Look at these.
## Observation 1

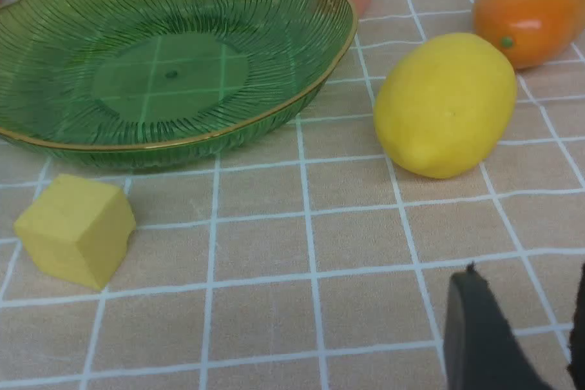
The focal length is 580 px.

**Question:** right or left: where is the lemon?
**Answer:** right

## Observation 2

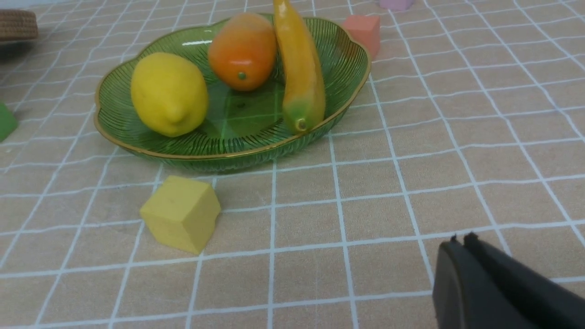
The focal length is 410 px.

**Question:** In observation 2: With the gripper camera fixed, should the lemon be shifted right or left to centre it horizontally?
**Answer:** right

